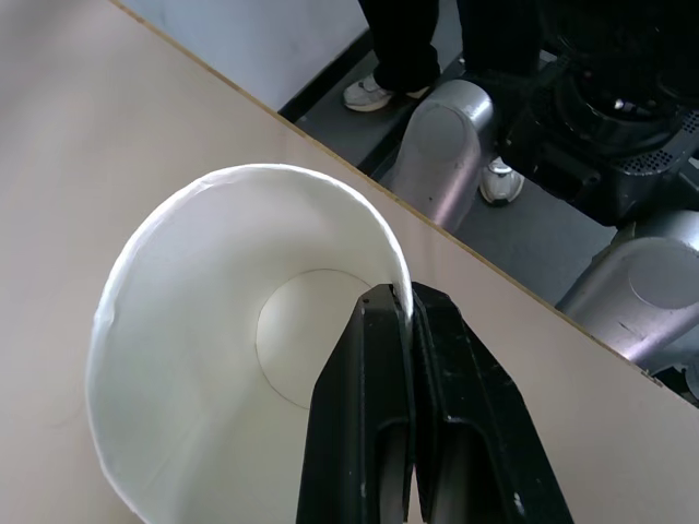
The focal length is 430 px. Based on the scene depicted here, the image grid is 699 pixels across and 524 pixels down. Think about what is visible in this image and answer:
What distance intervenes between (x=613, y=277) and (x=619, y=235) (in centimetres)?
4.6

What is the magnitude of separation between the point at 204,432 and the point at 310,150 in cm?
22.0

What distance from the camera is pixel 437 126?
1.449 ft

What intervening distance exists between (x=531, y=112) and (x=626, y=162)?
0.093 m

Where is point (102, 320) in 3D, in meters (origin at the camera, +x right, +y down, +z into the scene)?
(-0.048, 0.011, 0.082)

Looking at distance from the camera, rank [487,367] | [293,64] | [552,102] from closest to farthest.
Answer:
[487,367], [552,102], [293,64]

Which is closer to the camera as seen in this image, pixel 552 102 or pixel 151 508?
pixel 151 508

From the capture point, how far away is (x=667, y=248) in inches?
14.88

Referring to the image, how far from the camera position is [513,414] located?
61 mm

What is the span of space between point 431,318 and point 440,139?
1.337ft

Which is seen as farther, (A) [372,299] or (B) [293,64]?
(B) [293,64]

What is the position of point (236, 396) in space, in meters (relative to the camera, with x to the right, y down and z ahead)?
(-0.034, 0.040, 0.130)

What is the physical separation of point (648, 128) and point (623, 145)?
0.022 m

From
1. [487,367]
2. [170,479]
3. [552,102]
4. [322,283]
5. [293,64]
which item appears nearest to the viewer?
[487,367]

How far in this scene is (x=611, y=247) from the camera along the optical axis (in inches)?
16.71

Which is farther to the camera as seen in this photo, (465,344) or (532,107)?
(532,107)

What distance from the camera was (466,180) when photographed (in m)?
0.473

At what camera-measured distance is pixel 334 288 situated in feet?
0.457

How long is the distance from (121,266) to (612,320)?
1.463 feet

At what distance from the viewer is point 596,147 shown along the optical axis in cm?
37.7

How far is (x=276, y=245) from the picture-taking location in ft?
0.418

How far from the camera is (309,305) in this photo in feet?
0.473

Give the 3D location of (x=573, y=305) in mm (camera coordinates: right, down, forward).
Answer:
(234, 43, 448)
